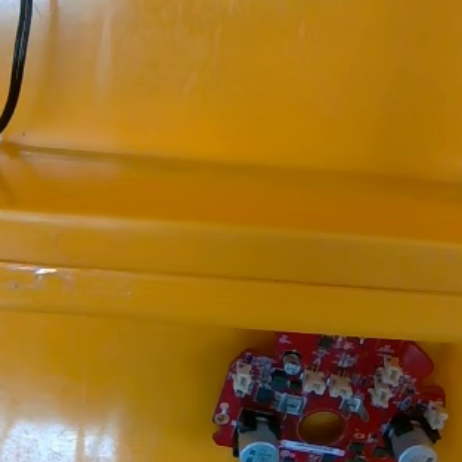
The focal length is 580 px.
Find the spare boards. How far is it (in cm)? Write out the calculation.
Pixel: (322, 414)
Opposite edges: (218, 407), (446, 419)
Size in the image = √((446 − 218)² + (419 − 407)²) = 228 px
Actual size ≈ 9.1 cm
Depth = focal length × actual size / size in the image = 580 × 9.1 / 228 = 23.1 cm
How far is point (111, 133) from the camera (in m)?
0.213
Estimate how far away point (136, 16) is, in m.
0.202
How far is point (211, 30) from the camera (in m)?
0.204
